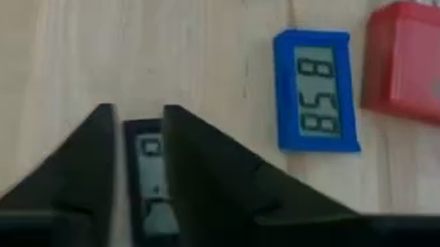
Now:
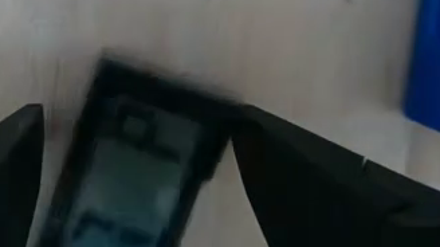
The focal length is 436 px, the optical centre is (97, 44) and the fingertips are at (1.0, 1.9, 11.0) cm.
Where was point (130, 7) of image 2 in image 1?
[143, 99]
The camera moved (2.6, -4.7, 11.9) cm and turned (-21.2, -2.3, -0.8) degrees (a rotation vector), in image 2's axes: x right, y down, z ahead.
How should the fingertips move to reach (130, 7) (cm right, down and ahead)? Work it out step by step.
In image 1: (143, 99)
Lens distortion: small
With the camera's turn undone = (143, 99) rotated by (21.2, 2.3, 0.8) degrees = (163, -64)
Disparity in y = -64 - 7 = -71 px
Pixels from centre = -64 - 44 = -108 px
Depth = (focal length × move down - pixels from centre × move ahead) / disparity = (436 × (-4.7) - (-108) × 11.9) / (-71) = (-2049.2 - (-1285.2)) / (-71) = -764 / (-71) = 10.8 cm
Right of the camera = (x - centre x) × depth / focal length = (130 - 97) × 10.8 / 436 = 0.8 cm
Down from the camera = (y - centre y) × depth / focal length = (7 - 44) × 10.8 / 436 = -0.9 cm
From the fingertips = (right, down, depth) - fingertips = (0.8, -0.9, 10.8) - (1.0, 1.9, 11.0) = (-0.2, -2.8, -0.2) cm
Between the fingers? no
